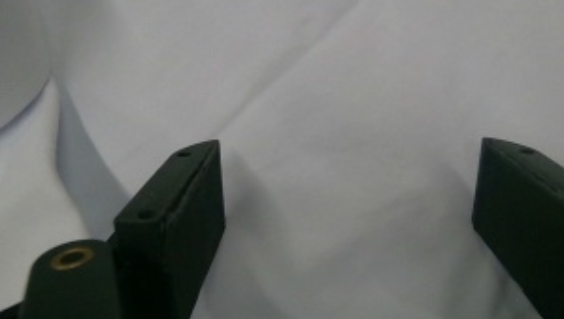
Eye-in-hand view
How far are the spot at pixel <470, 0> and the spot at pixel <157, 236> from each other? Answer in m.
0.143 metres
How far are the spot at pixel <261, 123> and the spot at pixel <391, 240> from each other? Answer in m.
0.045 metres
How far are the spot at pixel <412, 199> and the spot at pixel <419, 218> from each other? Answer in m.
0.005 metres
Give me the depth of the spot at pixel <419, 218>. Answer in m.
0.091 metres
